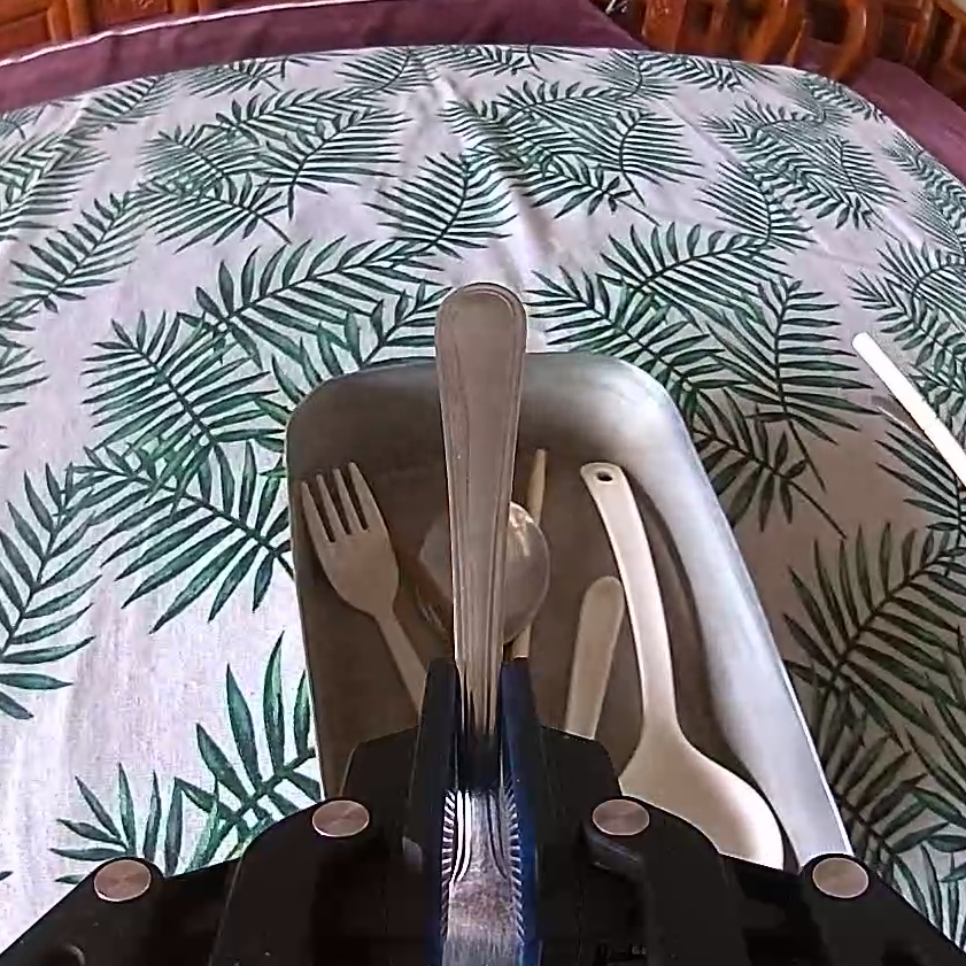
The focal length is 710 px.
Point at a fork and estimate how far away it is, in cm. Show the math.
Location: (349, 534)
Opposite edges: (326, 475), (405, 689)
Size in pixels = sqrt((405 - 326)**2 + (689 - 475)**2) = 228 px
Actual size ~ 7.2 cm
Distance = focal length * actual size / size in pixels = 710 * 7.2 / 228 = 22.4 cm
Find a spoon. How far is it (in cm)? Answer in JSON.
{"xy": [667, 773], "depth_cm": 19.3}
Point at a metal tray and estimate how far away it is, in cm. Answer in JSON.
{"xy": [585, 404], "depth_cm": 24.1}
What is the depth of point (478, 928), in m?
0.116
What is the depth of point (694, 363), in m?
0.314
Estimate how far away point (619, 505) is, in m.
0.238
